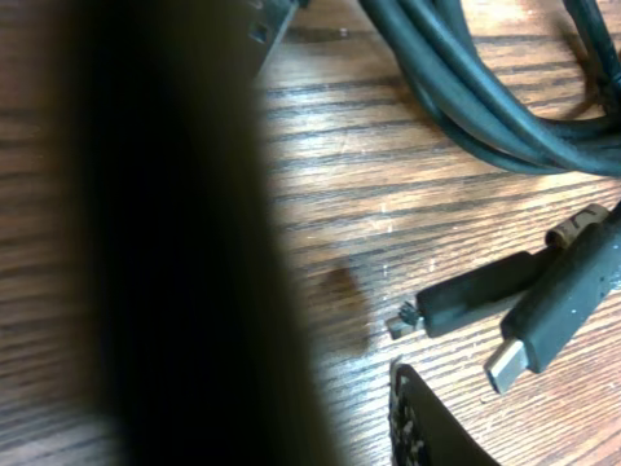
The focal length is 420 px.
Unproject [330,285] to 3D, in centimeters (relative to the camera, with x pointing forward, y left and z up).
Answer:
(9.3, -0.5, -1.2)

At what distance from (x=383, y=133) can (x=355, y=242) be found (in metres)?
0.024

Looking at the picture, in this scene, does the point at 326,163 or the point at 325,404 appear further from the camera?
the point at 325,404

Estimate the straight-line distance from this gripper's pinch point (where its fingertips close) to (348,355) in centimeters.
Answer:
0.8

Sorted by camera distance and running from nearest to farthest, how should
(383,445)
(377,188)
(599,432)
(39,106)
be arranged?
(39,106) < (377,188) < (383,445) < (599,432)

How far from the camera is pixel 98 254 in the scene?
7.6cm

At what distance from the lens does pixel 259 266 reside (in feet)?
0.283

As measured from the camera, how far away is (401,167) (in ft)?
0.290

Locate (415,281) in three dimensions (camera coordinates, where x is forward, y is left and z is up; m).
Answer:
(0.100, -0.026, -0.012)

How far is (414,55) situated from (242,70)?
0.095 feet

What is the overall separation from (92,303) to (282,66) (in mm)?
54

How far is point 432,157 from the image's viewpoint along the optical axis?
0.294ft

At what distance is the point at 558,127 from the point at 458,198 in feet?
0.087

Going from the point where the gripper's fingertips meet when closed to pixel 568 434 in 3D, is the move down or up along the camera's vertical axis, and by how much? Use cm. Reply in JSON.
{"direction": "down", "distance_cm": 4.3}

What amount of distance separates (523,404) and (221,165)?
0.408ft

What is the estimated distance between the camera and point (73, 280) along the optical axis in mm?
77

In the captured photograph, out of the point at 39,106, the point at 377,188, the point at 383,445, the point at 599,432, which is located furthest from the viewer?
the point at 599,432

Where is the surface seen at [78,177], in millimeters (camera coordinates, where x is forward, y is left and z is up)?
(71, 37, 9)

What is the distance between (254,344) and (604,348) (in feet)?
0.412

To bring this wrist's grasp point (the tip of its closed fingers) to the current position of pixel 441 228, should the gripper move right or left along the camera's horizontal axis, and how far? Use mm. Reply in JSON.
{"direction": "right", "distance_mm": 23}

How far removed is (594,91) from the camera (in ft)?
0.318

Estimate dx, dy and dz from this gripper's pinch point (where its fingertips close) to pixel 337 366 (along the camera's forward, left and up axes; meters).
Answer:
(0.007, 0.002, 0.001)

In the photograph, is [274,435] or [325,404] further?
[325,404]

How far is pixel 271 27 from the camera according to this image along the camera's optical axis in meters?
0.071

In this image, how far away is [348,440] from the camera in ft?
0.369

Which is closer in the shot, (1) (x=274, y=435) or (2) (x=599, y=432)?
(1) (x=274, y=435)

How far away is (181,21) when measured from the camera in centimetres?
6.8
